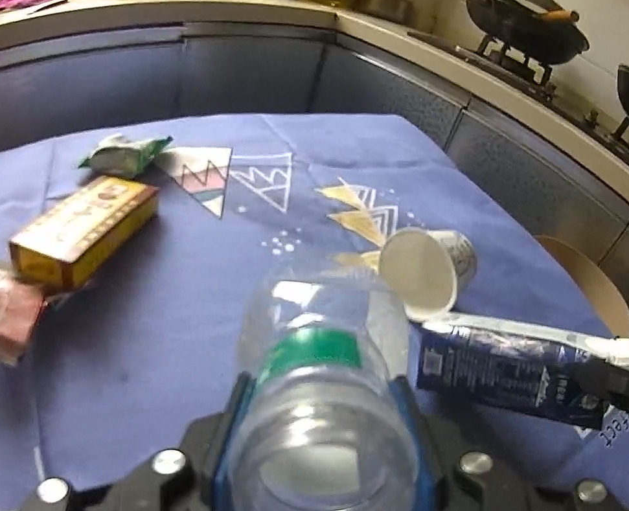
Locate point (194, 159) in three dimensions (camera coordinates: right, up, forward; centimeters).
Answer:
(-11.4, 9.3, 36.4)

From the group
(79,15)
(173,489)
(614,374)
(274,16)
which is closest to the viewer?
(173,489)

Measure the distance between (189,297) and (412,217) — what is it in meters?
0.225

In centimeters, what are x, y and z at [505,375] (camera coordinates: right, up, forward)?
(10.7, -6.5, 19.8)

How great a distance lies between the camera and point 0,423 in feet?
0.518

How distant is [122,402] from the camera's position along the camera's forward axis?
19.4 centimetres

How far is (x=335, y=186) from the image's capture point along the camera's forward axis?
15.09 inches

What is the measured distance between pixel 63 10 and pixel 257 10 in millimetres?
378

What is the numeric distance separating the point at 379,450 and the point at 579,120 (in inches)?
30.07

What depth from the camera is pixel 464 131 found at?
0.710m

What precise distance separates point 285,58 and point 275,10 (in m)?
0.128

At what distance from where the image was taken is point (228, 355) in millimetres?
236

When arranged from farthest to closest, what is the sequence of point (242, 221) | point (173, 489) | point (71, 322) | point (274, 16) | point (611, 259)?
point (274, 16), point (611, 259), point (242, 221), point (71, 322), point (173, 489)

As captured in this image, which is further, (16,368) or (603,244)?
(603,244)

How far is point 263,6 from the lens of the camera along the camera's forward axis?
685 mm

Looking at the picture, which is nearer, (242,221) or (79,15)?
(242,221)

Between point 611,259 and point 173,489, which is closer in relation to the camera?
point 173,489

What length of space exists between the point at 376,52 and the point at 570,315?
67.9cm

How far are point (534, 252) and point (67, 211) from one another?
1.482 ft

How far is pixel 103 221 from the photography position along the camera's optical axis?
242 mm

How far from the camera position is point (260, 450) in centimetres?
7.3

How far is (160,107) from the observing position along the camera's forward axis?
68.9 cm

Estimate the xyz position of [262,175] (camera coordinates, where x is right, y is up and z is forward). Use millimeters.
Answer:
(-49, 76, 370)
